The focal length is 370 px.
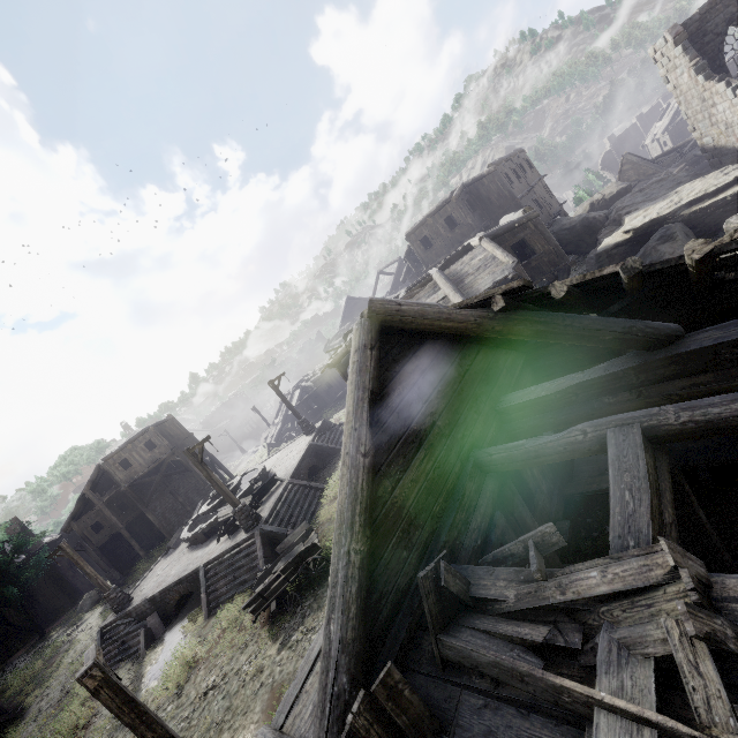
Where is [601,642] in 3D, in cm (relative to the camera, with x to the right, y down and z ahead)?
(189, 223, 301)

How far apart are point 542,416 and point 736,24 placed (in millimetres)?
25635

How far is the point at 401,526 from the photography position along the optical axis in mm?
5020

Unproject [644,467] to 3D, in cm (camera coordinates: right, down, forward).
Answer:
(302, 108, 405)

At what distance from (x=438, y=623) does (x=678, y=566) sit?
7.43 feet

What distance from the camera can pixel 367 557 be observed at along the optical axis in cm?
426

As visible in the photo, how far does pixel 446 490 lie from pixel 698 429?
322cm

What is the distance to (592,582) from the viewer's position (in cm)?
326

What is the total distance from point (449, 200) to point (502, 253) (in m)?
11.6

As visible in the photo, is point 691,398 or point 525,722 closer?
point 525,722

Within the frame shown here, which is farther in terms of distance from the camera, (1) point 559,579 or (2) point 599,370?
(2) point 599,370

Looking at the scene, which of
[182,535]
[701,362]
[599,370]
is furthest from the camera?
[182,535]

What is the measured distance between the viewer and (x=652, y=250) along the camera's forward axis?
15.7m

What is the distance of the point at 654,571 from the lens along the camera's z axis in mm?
2943

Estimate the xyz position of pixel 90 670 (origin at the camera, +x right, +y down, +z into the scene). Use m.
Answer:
(-4.44, 4.81, 5.89)

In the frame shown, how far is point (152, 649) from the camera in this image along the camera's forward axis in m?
17.0

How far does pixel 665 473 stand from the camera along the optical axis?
14.5 ft

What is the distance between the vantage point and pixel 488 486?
6.27 m

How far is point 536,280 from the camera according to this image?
1669 cm

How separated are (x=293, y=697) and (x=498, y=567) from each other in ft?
11.8

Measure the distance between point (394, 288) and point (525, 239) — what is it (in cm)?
2613

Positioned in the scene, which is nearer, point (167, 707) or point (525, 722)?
point (525, 722)

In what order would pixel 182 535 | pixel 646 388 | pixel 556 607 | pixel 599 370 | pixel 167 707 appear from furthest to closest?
pixel 182 535
pixel 167 707
pixel 599 370
pixel 646 388
pixel 556 607
